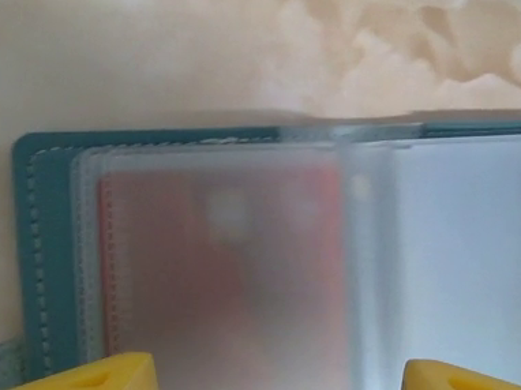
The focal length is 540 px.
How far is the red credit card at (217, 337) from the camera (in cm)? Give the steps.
True size: about 5.5 cm
Opposite edges: (105, 343), (346, 332)
Size in the image = sqrt((346 - 105)^2 + (343 - 332)^2) = 241 px
Distance from the camera = focal length * true size / size in the image = 540 * 5.5 / 241 = 12.3 cm
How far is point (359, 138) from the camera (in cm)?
14.0
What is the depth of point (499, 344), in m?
0.150
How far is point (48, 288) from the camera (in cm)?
10.4
